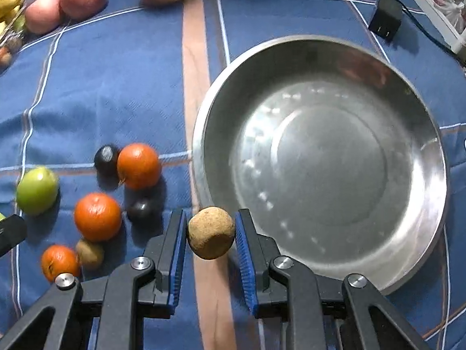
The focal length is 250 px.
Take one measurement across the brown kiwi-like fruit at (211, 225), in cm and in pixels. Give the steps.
Real span ≈ 2.6 cm
Endpoints: (211, 206), (211, 260)
Span in the image = 260 - 206 = 54 px
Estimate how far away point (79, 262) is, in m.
0.176
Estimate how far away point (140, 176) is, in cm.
18.1
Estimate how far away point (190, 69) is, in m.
0.238
